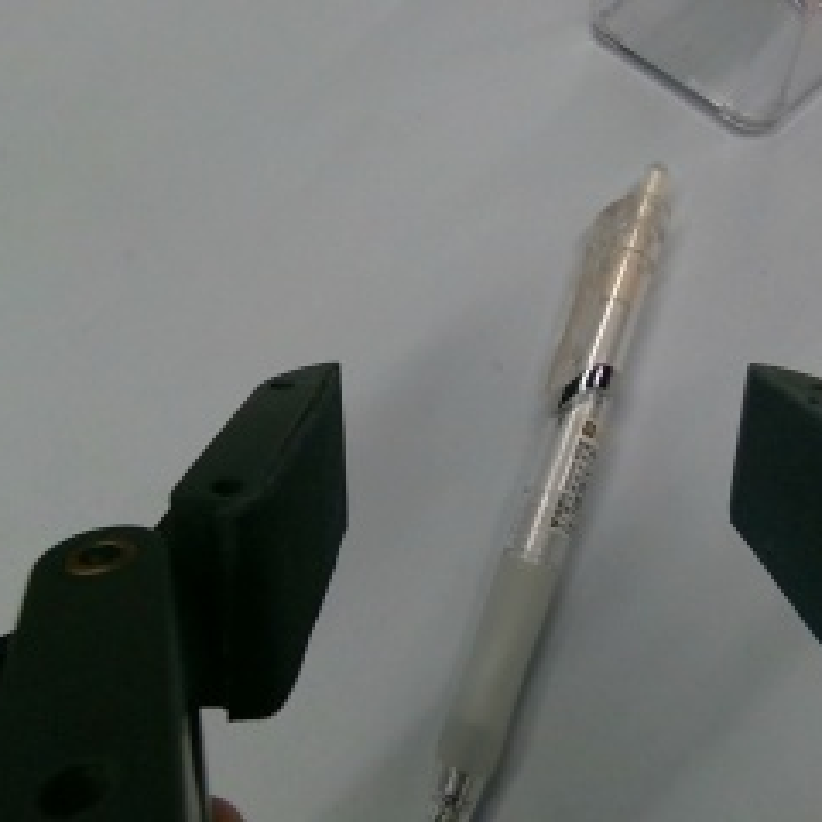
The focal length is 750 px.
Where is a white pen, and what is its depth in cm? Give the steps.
Location: (625, 248)
Endpoints: (528, 487), (581, 503)
Apparent span = √((581 − 528)² + (503 − 487)²) = 55 px
Physical span ≈ 1.1 cm
Distance = focal length × physical span / apparent span = 750 × 1.1 / 55 = 15.0 cm
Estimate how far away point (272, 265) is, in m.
0.19
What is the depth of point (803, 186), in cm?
17.3
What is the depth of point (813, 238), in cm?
16.7
